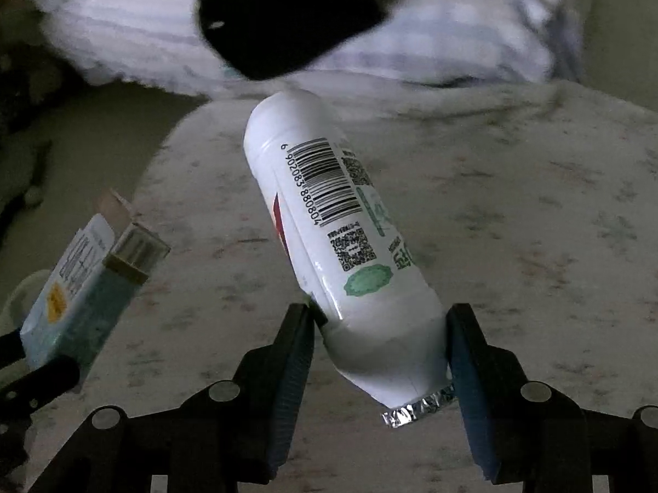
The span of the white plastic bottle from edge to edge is 3.6 cm.
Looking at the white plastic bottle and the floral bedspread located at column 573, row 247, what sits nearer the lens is the white plastic bottle.
